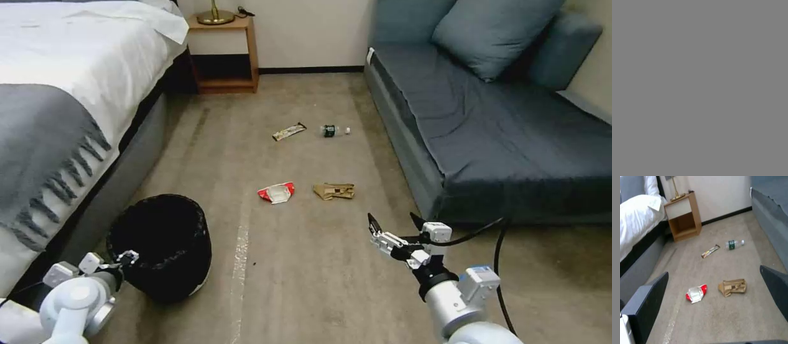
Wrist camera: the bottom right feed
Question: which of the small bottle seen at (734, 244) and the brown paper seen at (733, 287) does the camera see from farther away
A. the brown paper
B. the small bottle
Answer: B

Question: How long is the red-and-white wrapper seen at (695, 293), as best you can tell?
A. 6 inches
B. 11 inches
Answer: A

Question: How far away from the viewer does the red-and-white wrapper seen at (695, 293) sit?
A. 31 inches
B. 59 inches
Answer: A

